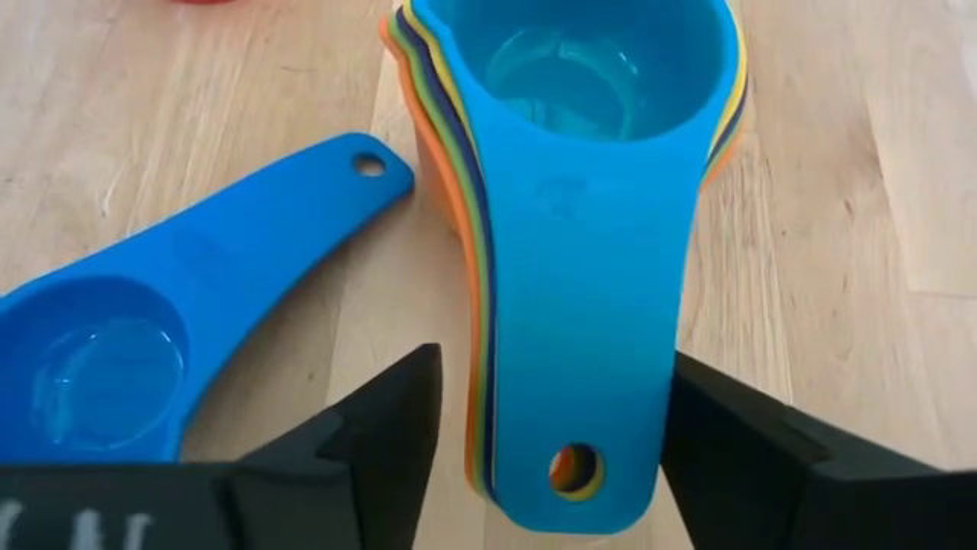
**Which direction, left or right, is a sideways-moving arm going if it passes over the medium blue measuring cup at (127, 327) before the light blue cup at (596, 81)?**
Right.

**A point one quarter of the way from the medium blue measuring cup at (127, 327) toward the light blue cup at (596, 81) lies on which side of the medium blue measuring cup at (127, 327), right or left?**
Right.

